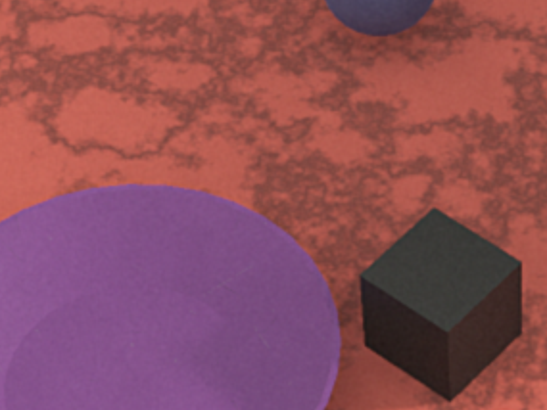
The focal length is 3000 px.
the surface at (288, 251) to the surface at (112, 343) straight line	3.2 inches
the block at (442, 303) distance from lens	46.0 inches
depth to the plate at (119, 357)	47.8 inches
depth at the surface at (304, 389)	46.4 inches
